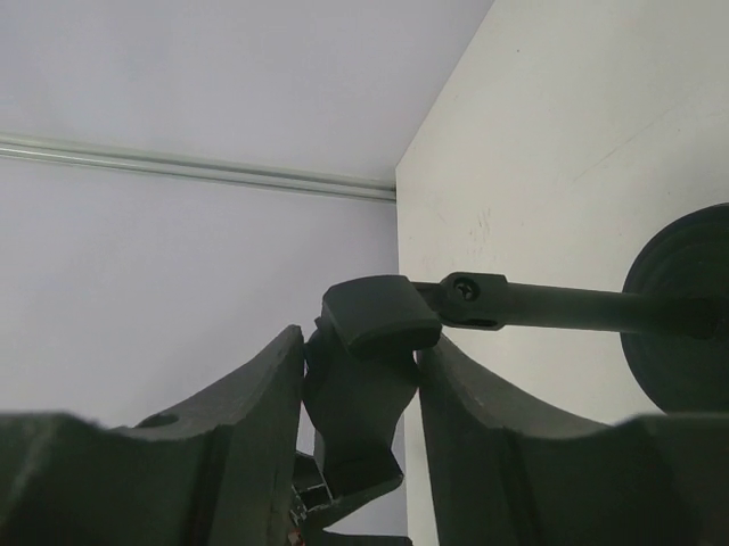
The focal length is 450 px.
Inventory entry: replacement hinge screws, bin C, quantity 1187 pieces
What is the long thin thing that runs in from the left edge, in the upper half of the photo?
It is a pale, shiny rail or strip.
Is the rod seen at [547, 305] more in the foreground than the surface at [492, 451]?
No
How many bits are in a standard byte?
Eight bits
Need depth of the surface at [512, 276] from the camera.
401 mm
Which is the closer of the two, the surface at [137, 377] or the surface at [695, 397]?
The surface at [695, 397]
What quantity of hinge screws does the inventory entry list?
1187 pieces
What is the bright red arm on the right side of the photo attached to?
The arm is black, not red, and it is attached to a round black disc.
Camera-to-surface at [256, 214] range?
770 mm
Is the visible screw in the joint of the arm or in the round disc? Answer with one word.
Joint
